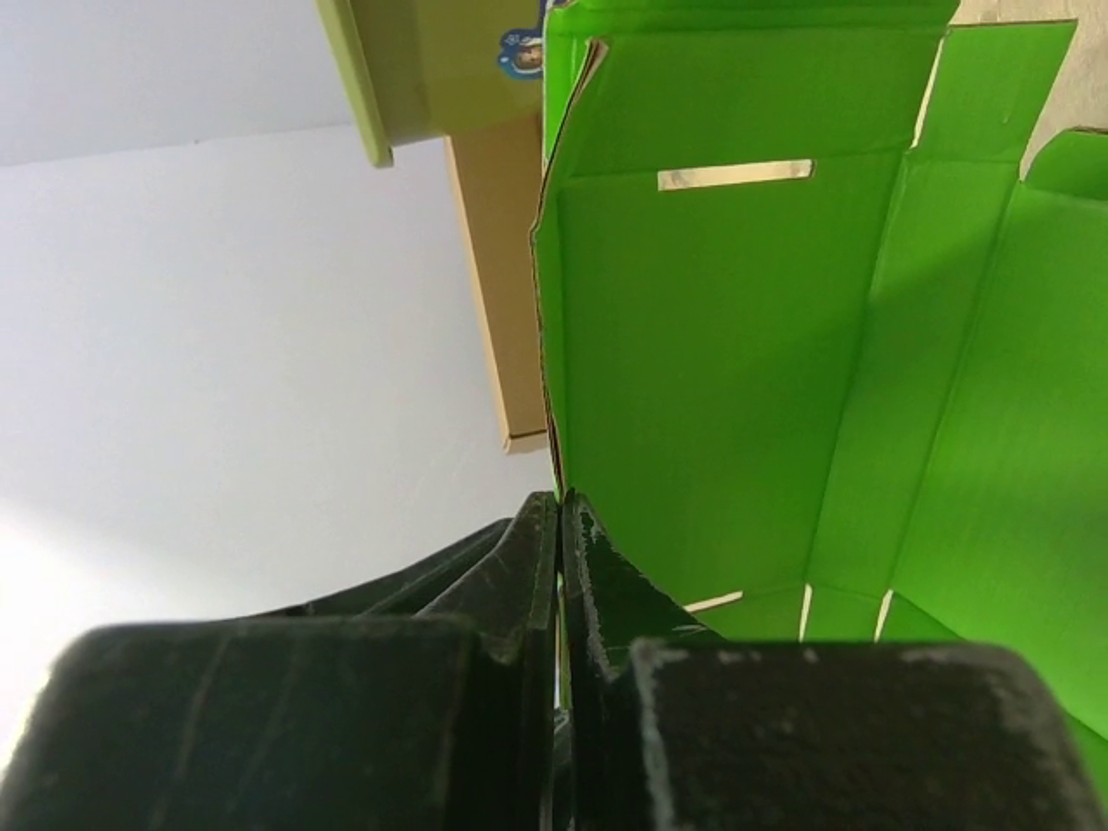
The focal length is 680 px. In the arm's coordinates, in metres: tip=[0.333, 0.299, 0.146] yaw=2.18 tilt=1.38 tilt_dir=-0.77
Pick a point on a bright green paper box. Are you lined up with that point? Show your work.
Bright green paper box: pixel (828, 367)
Going straight down, the gripper lands at: (1004, 428)
Gap right in the image ≈ -0.024 m
Gap up in the image ≈ 0.000 m
Image right, in the arm's axes = (cos(yaw), sin(yaw)) = (cos(2.18), sin(2.18)) = (-0.572, 0.820)
Image up, in the arm's axes = (-sin(yaw), cos(yaw)) = (-0.820, -0.572)
Move = gap right × image right + gap up × image up = -0.024 × (-0.572, 0.820) + 0.000 × (-0.820, -0.572) = (0.014, -0.020) m
New position = tip + move = (0.333, 0.299) + (0.014, -0.020) = (0.347, 0.279) m
Length of the move = √(0.014² + (-0.020)²) = 0.024 m
Lined up (within 0.02 m)? 0.024 ≥ 0.02, so no
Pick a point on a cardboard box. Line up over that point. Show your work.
Cardboard box: pixel (494, 160)
Going straight down, the gripper lands at: (1004, 428)
Gap right in the image ≈ -0.335 m
Gap up in the image ≈ -0.181 m (measured in the arm's xy plane; from this camera angle, the point appears above the landing spot)
Image right, in the arm's axes = (cos(yaw), sin(yaw)) = (cos(2.18), sin(2.18)) = (-0.572, 0.820)
Image up, in the arm's axes = (-sin(yaw), cos(yaw)) = (-0.820, -0.572)
Move = gap right × image right + gap up × image up = -0.335 × (-0.572, 0.820) + (-0.181) × (-0.820, -0.572) = (0.340, -0.171) m
New position = tip + move = (0.333, 0.299) + (0.340, -0.171) = (0.673, 0.128) m
Length of the move = √(0.340² + (-0.171)²) = 0.381 m
Already lined up (within 0.02 m)? 0.381 ≥ 0.02, so no
